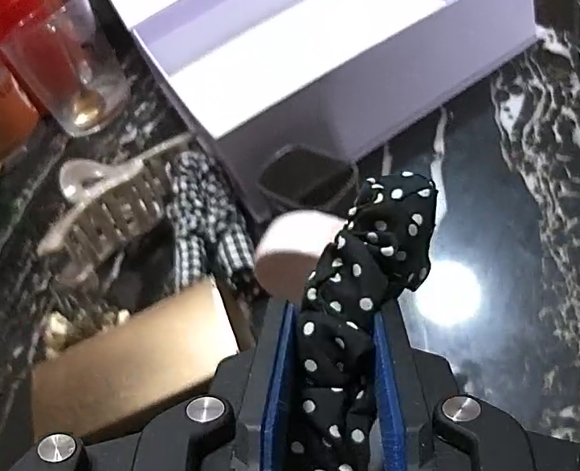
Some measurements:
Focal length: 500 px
farther from viewpoint the point at 240,126 vs the point at 495,96: The point at 495,96.
more distant: the point at 4,114 or the point at 579,64: The point at 4,114.
the point at 564,139 depth value: 225 millimetres.
camera-to-point at 414,206 distance: 125 millimetres.
viewer distance to the point at 181,372: 174 millimetres.
